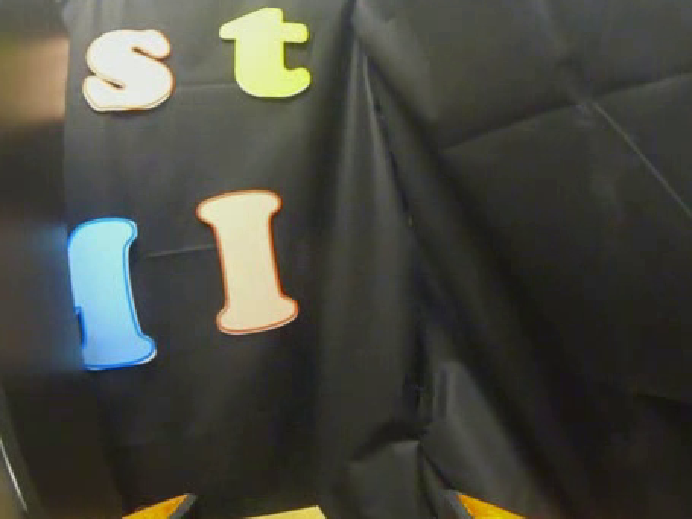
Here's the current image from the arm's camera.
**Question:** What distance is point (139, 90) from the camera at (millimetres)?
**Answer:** Maybe 917 mm.

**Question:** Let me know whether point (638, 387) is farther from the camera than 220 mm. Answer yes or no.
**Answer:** Yes.

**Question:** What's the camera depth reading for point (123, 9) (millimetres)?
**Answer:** Around 934 mm.

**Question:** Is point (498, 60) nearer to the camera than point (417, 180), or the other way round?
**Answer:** Going with point (498, 60).

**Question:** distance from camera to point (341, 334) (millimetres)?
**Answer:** 996 mm or so.

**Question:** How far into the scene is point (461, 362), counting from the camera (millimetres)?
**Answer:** 920 mm or so.

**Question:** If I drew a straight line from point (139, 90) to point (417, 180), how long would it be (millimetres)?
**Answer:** Best guess: 625 mm.

